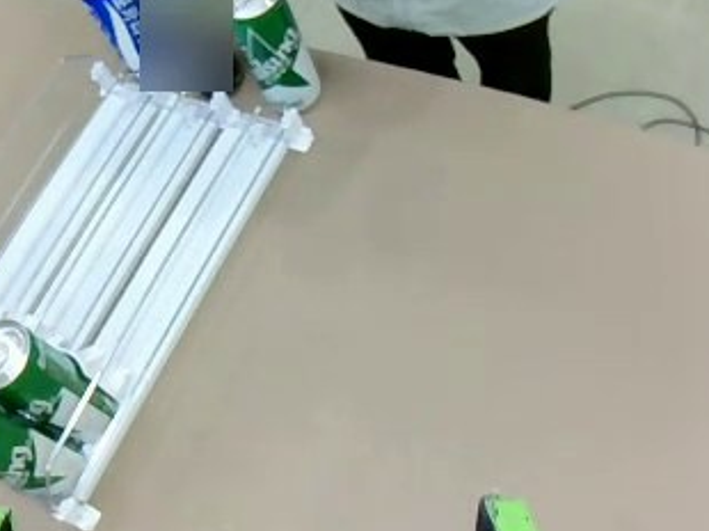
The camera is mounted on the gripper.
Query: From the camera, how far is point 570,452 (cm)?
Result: 55.0 cm
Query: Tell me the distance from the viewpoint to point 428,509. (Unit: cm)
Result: 55.4 cm
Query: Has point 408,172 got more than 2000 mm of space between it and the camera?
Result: no
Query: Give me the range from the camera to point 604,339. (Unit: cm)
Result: 58.0 cm
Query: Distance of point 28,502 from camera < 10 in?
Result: no
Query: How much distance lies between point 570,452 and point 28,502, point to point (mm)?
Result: 420 mm
